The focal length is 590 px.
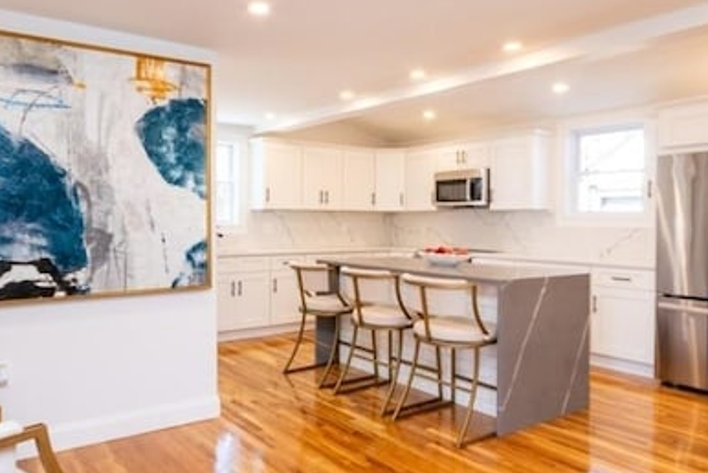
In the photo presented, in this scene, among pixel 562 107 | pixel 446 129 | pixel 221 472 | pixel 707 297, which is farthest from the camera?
pixel 446 129

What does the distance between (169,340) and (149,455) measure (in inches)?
28.2

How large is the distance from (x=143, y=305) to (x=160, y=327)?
0.60ft

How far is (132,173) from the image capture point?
3368 mm

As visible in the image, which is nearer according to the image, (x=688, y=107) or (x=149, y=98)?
(x=149, y=98)

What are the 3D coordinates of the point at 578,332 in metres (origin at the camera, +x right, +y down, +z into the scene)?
(1.49, 0.64, 4.11)

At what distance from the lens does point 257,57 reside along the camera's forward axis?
3.94 m

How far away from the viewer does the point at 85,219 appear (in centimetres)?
319

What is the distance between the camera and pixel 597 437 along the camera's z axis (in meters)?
3.64

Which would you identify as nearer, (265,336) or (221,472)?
(221,472)

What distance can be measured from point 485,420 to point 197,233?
2167 millimetres

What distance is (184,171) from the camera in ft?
11.7

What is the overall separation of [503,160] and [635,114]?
1219 mm

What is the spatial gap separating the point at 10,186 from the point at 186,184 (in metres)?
1.00

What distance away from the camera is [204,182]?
12.1 feet

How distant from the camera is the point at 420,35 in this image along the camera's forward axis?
3501 millimetres

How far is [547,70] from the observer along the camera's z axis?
152 inches

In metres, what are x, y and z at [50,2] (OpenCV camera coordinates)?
(-1.54, -1.19, 2.85)

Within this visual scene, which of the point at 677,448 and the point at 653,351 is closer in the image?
the point at 677,448

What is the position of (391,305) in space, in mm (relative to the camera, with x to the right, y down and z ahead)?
(276, 524, 4584)

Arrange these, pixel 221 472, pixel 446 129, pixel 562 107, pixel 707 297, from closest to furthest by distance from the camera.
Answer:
pixel 221 472, pixel 707 297, pixel 562 107, pixel 446 129

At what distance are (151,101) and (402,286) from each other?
2183 mm

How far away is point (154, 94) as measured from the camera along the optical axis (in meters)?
3.45
